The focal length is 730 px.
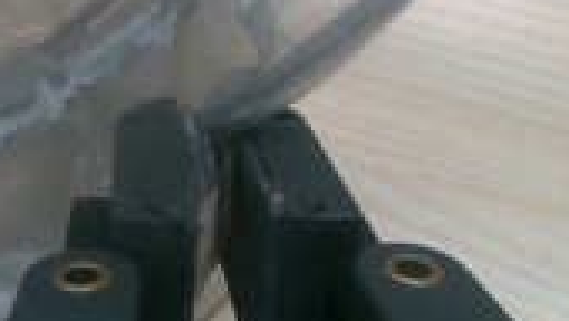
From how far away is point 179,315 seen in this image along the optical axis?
0.259ft

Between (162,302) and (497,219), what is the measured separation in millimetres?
202

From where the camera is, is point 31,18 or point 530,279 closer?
point 31,18

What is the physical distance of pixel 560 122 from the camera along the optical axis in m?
0.280

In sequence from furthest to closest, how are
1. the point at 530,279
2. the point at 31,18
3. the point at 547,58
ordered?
the point at 547,58, the point at 530,279, the point at 31,18

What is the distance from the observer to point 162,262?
78 millimetres

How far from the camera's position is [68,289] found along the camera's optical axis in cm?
6.8

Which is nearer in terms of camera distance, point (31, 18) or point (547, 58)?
point (31, 18)

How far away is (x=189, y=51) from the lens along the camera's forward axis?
16.8 centimetres

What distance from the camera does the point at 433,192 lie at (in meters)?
0.268

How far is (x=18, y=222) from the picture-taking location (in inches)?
7.08

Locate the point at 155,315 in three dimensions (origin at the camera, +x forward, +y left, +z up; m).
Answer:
(0.078, 0.014, -0.017)

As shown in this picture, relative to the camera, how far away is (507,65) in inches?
11.52

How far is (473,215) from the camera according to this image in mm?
263

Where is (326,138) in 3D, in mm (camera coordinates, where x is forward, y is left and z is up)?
(279, -14, 8)

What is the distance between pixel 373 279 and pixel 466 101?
221 mm

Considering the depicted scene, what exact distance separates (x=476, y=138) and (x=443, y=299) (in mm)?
213

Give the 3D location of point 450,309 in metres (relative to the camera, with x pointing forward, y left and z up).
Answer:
(0.070, -0.014, -0.013)

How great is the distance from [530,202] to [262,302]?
20.0cm

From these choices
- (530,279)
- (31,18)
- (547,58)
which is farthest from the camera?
(547,58)
